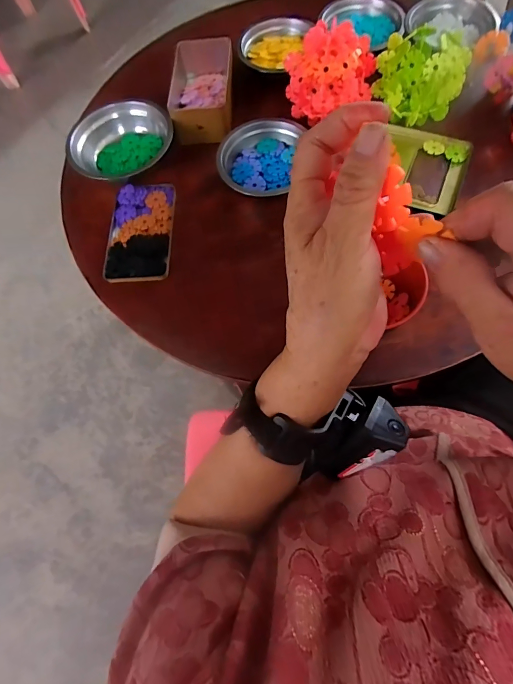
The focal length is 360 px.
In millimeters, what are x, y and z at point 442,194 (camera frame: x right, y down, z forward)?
(264, -209, 508)

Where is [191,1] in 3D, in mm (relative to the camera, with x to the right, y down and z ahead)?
(-306, -1604, 1685)

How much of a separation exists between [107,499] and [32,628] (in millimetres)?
293

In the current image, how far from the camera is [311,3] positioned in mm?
691

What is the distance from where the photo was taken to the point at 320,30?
47.0 centimetres

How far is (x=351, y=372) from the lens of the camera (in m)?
0.206

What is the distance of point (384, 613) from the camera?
0.173m

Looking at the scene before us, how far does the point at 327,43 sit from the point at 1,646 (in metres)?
1.293

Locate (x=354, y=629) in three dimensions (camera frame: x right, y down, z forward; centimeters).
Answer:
(4.6, 13.4, 16.6)

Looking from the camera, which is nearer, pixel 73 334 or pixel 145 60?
pixel 145 60

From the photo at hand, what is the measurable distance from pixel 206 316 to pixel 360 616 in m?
0.368

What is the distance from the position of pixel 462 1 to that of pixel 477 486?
2.426 feet

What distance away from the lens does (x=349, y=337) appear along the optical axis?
0.607 ft

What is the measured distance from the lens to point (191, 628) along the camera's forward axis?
0.188m

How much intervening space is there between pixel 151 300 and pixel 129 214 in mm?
149

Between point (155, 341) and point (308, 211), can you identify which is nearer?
point (308, 211)

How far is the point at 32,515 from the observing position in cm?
90.1

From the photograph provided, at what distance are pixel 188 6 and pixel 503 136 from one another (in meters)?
1.804

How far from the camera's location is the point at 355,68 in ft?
1.565

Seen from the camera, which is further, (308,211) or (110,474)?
(110,474)

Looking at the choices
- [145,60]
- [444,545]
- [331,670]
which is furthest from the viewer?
[145,60]

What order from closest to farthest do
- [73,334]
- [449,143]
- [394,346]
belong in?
[394,346]
[449,143]
[73,334]

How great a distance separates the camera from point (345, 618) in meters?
0.172
